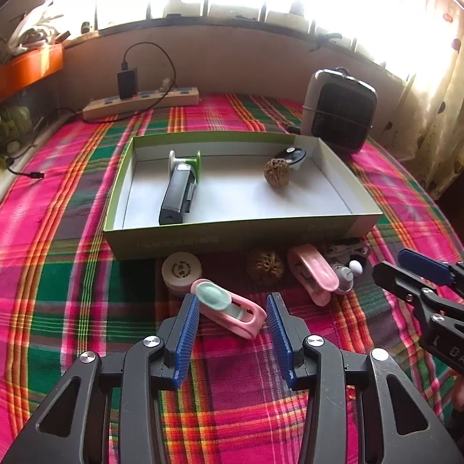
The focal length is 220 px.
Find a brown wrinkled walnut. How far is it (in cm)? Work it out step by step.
Position in the image: (277, 171)
Edges: (263, 172), (289, 172)
Size in pixels = 289 − 263 = 26 px
Real size ≈ 2.7 cm
Depth = focal length × real size ÷ size in pixels = 220 × 2.7 ÷ 26 = 22.8 cm
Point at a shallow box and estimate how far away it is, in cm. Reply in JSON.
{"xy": [237, 211], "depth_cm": 20.2}
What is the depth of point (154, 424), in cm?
4.3
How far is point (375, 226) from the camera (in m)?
0.220
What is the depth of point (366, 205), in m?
0.197
